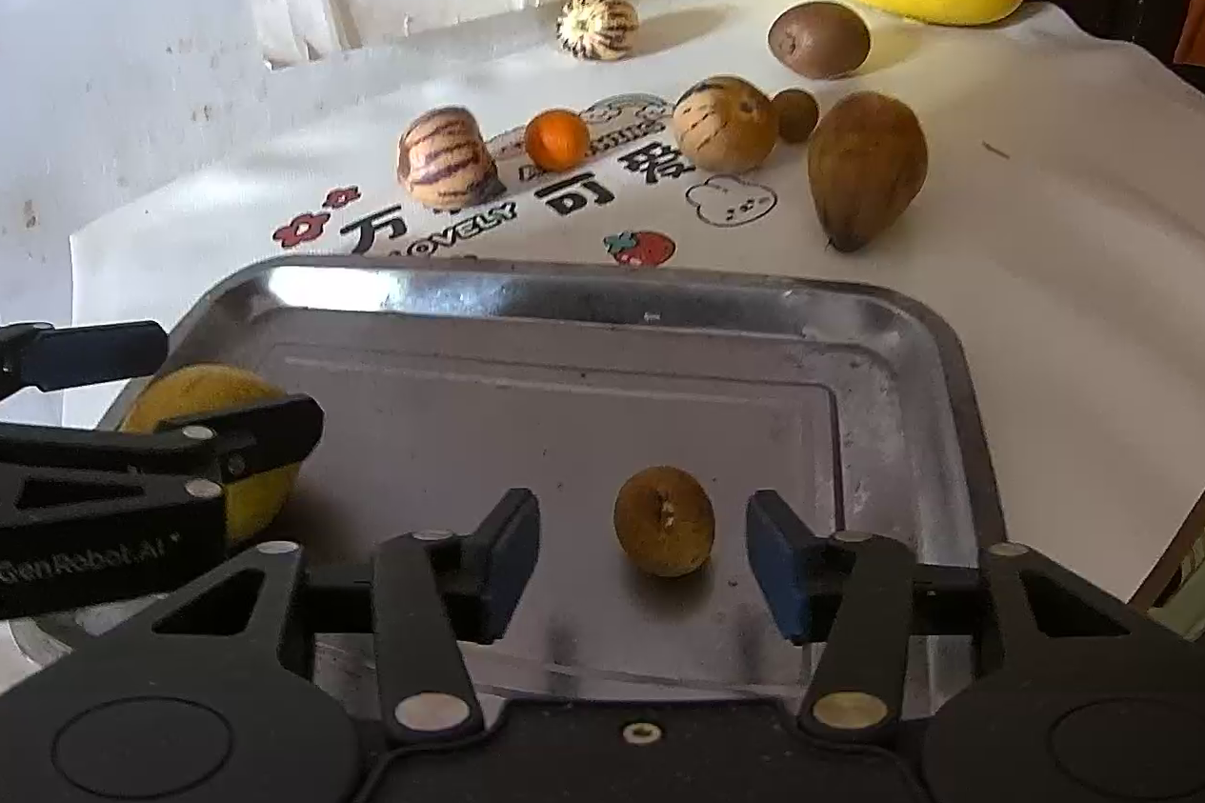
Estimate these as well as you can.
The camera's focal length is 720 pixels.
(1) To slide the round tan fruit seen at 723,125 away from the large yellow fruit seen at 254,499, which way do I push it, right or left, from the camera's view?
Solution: right
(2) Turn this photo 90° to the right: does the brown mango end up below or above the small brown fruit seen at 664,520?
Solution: below
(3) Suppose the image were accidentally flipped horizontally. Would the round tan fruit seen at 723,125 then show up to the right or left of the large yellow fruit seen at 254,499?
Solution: left
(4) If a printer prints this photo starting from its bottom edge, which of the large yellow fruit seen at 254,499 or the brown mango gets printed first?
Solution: the large yellow fruit
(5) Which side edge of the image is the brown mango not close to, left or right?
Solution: left
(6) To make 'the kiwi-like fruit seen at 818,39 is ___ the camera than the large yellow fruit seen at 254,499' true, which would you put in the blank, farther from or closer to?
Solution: farther from
